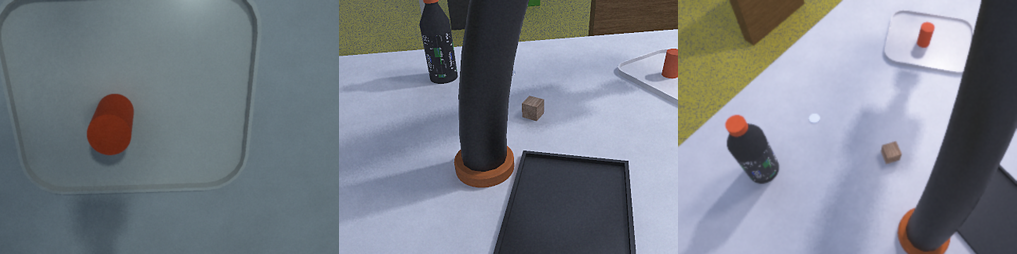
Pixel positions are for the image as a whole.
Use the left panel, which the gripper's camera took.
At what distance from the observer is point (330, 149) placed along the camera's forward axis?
0.306 m

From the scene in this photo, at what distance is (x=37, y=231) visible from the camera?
32.1 centimetres

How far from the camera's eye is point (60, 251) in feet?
1.095

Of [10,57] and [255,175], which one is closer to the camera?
[10,57]

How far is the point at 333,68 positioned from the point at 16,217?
1.105 feet

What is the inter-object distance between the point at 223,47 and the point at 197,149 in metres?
0.096

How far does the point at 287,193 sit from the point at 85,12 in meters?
0.258

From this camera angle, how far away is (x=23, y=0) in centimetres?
23.1

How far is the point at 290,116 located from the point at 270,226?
126 mm

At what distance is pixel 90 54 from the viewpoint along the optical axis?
25.1cm

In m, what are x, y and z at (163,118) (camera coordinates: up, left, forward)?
(0.007, 0.006, 0.278)

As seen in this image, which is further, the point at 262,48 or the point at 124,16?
the point at 262,48

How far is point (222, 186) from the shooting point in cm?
30.0

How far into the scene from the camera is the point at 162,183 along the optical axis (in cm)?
30.4

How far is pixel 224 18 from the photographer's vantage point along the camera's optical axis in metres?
0.248

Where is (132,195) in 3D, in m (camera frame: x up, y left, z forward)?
(-0.070, 0.038, 0.311)

